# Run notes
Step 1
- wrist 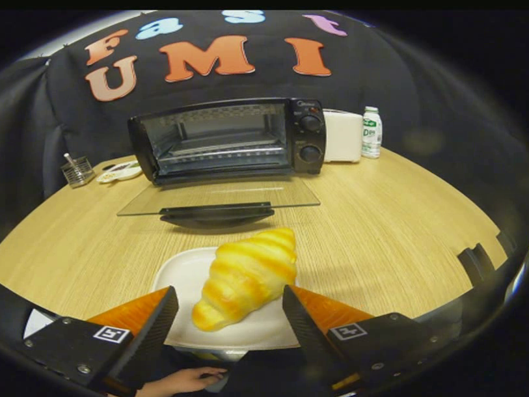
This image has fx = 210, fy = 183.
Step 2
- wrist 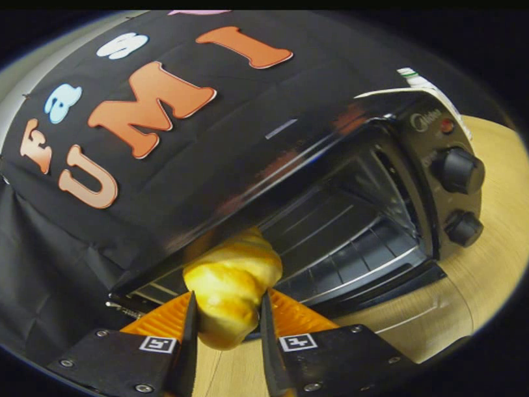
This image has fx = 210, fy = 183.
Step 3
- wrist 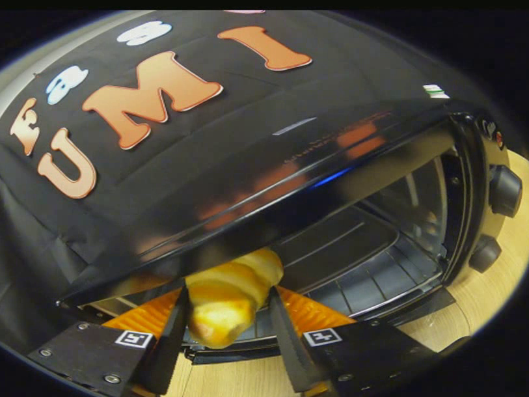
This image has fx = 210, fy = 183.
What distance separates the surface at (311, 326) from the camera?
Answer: 7.7 centimeters
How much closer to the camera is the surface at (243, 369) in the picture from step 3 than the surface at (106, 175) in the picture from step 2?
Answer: 48.8 centimeters
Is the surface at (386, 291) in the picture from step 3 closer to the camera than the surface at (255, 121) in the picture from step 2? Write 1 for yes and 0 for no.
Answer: 1
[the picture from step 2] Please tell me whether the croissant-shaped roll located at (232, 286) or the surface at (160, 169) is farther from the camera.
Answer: the surface at (160, 169)
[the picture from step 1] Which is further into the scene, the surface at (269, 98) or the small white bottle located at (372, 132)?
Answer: the small white bottle located at (372, 132)
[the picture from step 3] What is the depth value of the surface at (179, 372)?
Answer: 16.7 centimeters
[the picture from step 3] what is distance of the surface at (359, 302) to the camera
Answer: 15.0 centimeters
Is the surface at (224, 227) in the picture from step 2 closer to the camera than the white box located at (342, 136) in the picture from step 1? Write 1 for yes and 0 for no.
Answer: 1
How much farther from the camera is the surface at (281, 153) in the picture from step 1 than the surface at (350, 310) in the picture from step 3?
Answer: 29.1 centimeters
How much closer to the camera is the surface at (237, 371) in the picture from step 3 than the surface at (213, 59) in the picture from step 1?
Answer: 51.3 centimeters
